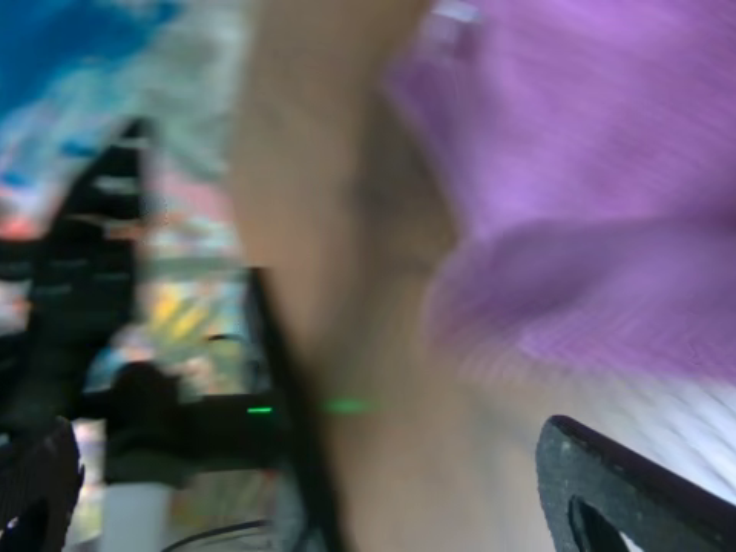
What's the sideways correction so the jaws line up with the cloth at (601, 114)?
Answer:
right: 10.4 centimetres
Give the along-axis distance from the fingertip plane to the cloth at (601, 114).
Answer:
roughly 10.8 centimetres
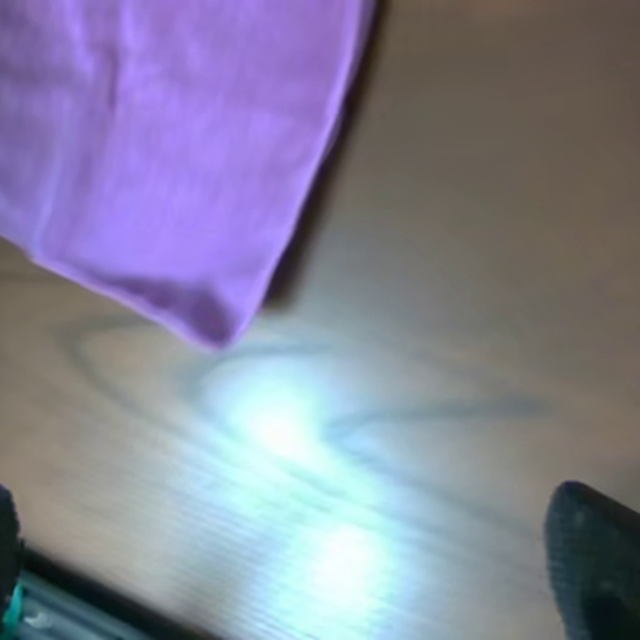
What's the sideways correction so the jaws line up with the cloth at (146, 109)?
Answer:
left: 7.8 centimetres
Give the along-axis distance from the fingertip plane to the cloth.
Answer:
roughly 29.2 centimetres
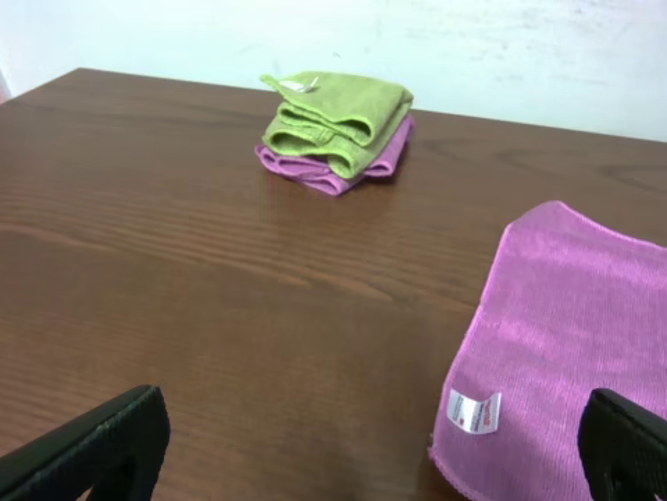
What's the sideways correction so the jaws line up with the cloth at (652, 322)?
Answer:
right: 20.6 centimetres
Give the along-axis distance from the fingertip plane to the cloth at (652, 322).
Answer:
roughly 20.0 centimetres
